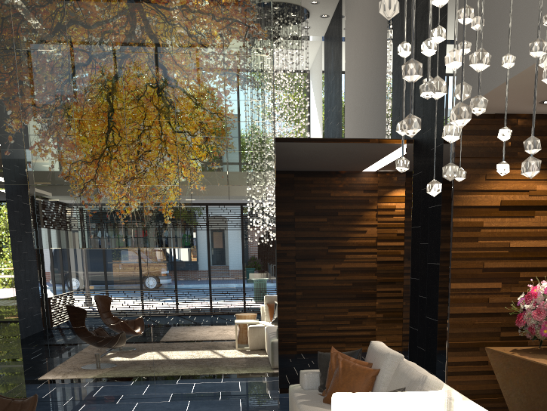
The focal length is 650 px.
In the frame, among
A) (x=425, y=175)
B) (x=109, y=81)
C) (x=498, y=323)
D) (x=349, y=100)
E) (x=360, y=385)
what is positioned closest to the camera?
(x=360, y=385)

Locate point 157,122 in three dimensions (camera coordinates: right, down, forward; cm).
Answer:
(-105, -72, 645)

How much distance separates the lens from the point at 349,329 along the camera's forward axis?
10.3 meters

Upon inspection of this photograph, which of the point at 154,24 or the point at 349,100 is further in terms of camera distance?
the point at 349,100

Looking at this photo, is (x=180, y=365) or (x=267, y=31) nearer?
(x=267, y=31)

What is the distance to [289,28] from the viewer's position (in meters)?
7.52

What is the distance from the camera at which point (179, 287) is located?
7.27 m

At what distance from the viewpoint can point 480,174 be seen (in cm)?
615

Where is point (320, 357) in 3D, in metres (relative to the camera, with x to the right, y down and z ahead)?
(0.40, 1.27, 5.50)

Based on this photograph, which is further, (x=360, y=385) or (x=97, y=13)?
(x=97, y=13)

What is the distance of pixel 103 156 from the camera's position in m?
6.41

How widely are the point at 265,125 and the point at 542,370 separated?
342 cm

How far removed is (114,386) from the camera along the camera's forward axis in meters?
7.15

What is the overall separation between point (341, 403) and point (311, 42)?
5019mm

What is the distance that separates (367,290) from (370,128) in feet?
11.6

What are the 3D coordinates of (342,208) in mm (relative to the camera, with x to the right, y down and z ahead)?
(1059, 54, 10384)

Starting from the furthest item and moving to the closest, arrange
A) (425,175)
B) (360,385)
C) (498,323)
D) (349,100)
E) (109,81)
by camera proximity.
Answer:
(349,100) > (425,175) > (109,81) > (498,323) > (360,385)

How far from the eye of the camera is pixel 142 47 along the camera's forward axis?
6492 millimetres

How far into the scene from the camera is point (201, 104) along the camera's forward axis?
6487 mm

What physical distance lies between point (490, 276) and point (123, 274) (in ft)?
12.6

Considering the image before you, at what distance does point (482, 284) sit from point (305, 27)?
10.8ft

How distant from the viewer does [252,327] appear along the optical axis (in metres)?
7.29

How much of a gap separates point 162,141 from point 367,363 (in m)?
2.86
